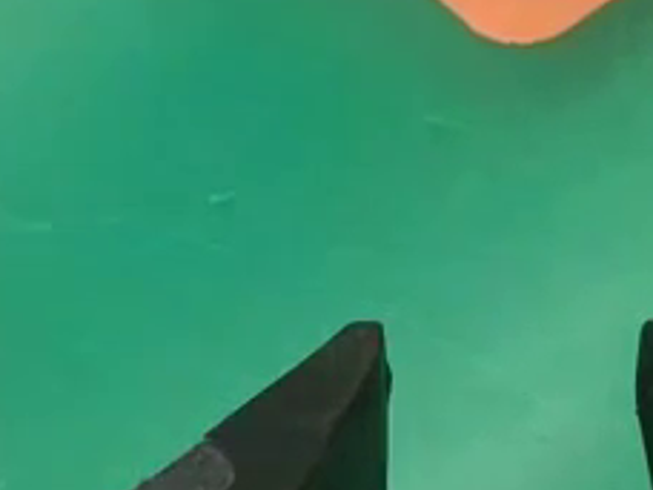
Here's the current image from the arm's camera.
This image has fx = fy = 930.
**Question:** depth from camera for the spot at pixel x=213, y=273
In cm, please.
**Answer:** 24 cm

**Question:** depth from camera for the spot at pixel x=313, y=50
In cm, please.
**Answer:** 27 cm

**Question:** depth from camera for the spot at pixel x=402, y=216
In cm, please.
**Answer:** 24 cm

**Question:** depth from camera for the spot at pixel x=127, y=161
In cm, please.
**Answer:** 26 cm

